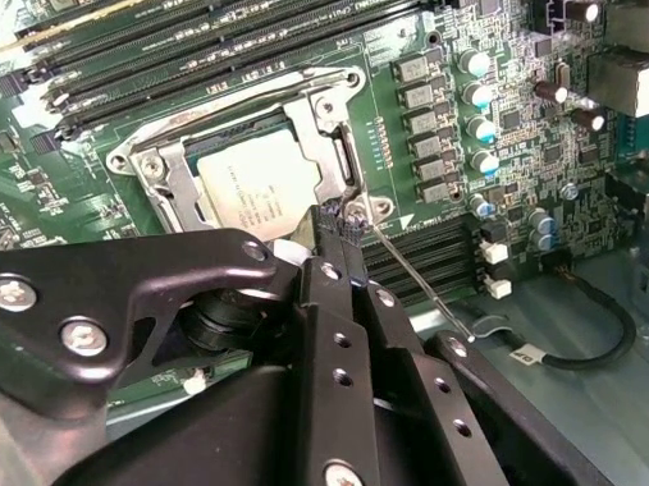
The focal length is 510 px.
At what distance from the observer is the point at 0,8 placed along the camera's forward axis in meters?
0.160

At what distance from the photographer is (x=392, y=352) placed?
4.28 inches

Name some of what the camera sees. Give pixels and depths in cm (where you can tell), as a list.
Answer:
- cpu cover [341,152]: 20.1 cm
- thin wire locking lever [426,288]

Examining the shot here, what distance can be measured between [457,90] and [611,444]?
0.459 feet

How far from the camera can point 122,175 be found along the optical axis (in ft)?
0.637

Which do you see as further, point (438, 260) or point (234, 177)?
point (438, 260)

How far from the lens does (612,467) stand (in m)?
0.174

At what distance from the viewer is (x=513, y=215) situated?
0.234 m

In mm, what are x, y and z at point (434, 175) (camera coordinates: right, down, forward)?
(44, -27, 210)

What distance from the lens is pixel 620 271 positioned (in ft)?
0.802

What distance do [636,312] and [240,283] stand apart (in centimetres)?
18.5

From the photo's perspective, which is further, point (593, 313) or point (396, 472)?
point (593, 313)

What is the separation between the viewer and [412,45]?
190mm

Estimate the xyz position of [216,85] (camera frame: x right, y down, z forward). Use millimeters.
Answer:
(-39, -57, 184)

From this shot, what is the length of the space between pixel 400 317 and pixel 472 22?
0.397 feet

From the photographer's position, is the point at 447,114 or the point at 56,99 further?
the point at 447,114

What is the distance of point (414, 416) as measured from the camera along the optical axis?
9.1cm

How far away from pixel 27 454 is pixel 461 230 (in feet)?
0.637
